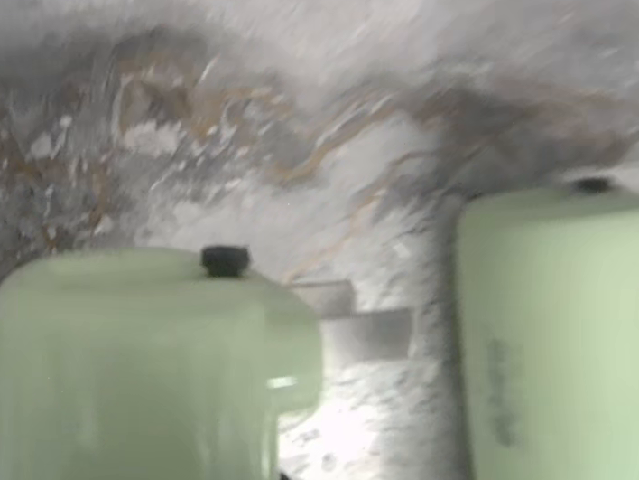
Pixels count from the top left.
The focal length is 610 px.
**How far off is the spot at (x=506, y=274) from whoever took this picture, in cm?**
roughly 13.3 cm

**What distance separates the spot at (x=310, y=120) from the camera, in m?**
roughly 0.134 m

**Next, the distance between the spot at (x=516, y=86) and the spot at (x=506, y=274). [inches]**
roughly 1.7 in

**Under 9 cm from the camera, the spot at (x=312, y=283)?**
no

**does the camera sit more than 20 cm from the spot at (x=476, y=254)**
no

